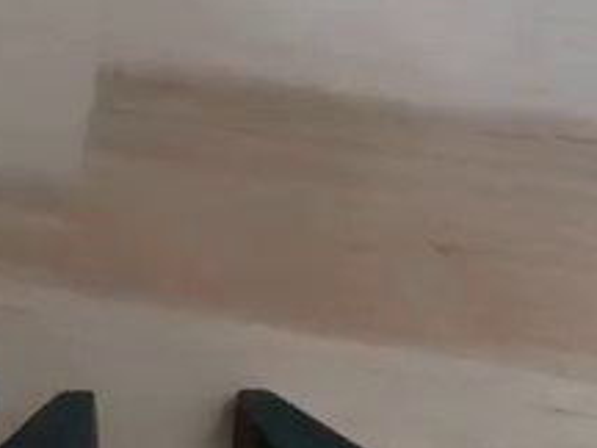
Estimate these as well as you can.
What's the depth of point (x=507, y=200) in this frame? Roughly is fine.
0.11 m

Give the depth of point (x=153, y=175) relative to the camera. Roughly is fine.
0.10 m

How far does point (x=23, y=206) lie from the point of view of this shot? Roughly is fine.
0.10 m

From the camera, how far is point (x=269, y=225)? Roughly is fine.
0.10 m

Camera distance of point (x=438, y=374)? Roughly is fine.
0.11 m

